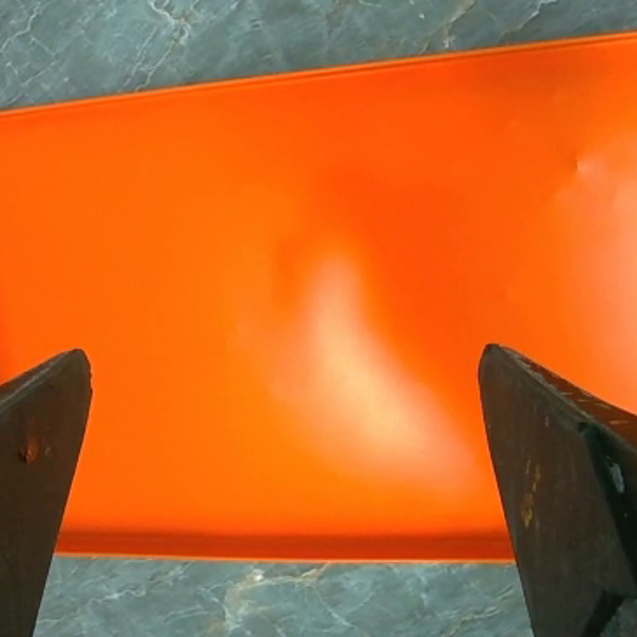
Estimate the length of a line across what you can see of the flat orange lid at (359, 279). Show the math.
Physical size ≈ 20.9 cm
Edges: (334, 69), (393, 561)
Size in pixels = √((393 - 334)² + (561 - 69)²) = 496 px
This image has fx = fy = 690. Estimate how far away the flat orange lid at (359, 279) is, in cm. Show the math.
Distance = focal length · physical size / size in pixels = 690 · 20.9 / 496 = 29.1 cm
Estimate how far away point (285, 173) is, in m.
0.281
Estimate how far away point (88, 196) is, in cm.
29.9
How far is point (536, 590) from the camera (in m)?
0.116
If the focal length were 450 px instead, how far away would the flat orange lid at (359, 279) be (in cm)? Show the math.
Distance = focal length · physical size / size in pixels = 450 · 20.9 / 496 = 19.0 cm
